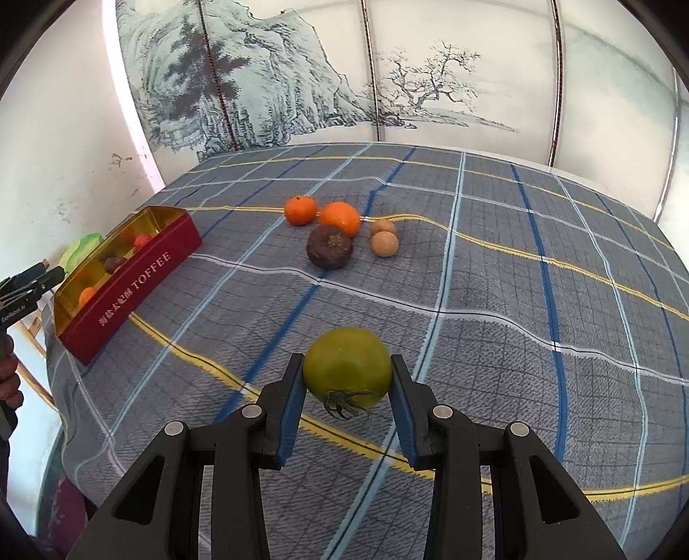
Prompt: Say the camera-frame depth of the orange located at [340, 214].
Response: Maybe 25 centimeters.

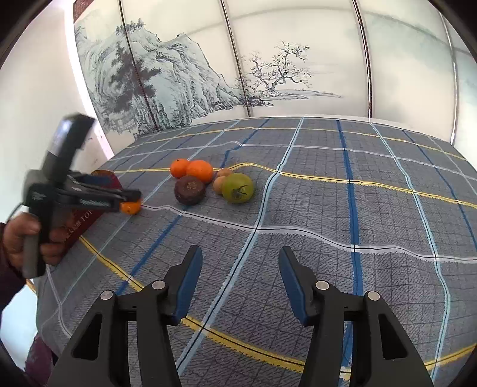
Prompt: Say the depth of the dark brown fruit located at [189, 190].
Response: Maybe 24 centimeters.

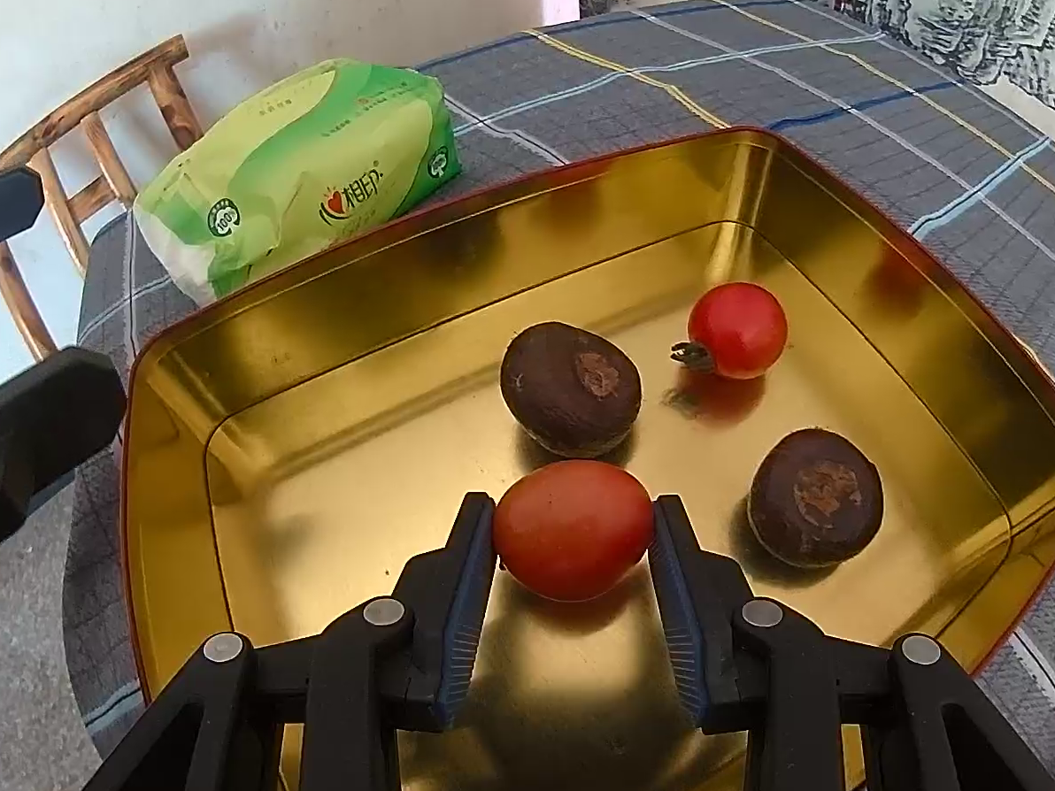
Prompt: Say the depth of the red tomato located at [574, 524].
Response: Maybe 10 centimeters.

